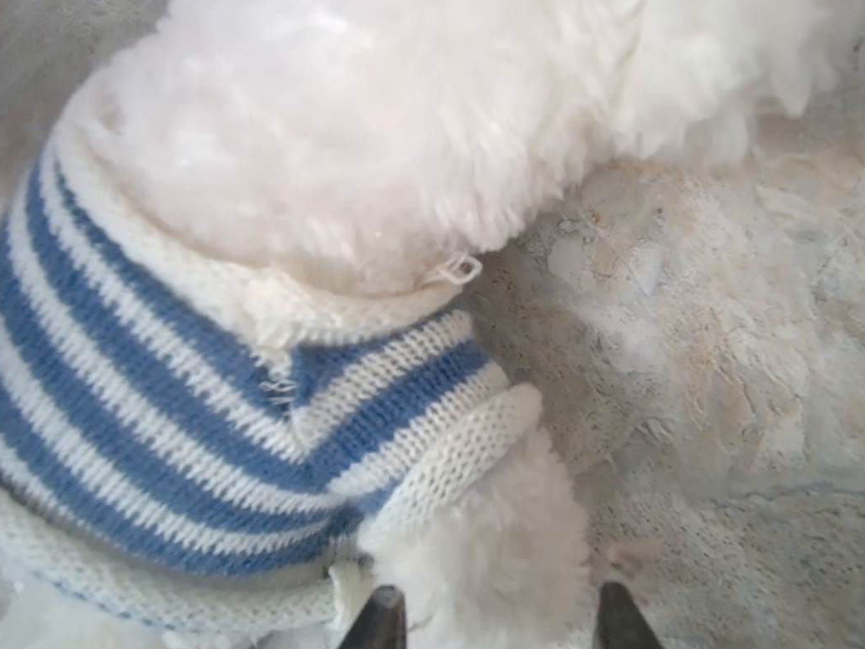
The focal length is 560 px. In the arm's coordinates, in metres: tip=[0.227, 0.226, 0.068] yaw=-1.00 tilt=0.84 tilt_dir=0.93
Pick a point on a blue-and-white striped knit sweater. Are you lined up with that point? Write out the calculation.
Blue-and-white striped knit sweater: at (218, 454)
Going straight down, the gripper lands at: (564, 571)
Gap right in the picture ≈ -0.047 m
Gap up in the picture ≈ 0.025 m
Picture right, in the arm's axes = (cos(yaw), sin(yaw)) = (cos(-1.00), sin(-1.00)) = (0.540, -0.841)
Picture up, in the arm's axes = (-sin(yaw), cos(yaw)) = (0.841, 0.540)
Move = gap right * picture right + gap up * picture up = -0.047 * (0.540, -0.841) + 0.025 * (0.841, 0.540) = (-0.004, 0.053) m
Goal = tip + move = (0.227, 0.226) + (-0.004, 0.053) = (0.223, 0.279) m
Length of the move = sqrt((-0.004)^2 + 0.053^2) = 0.053 m
Lined up (within 0.02 m)? 0.053 >= 0.02, so no
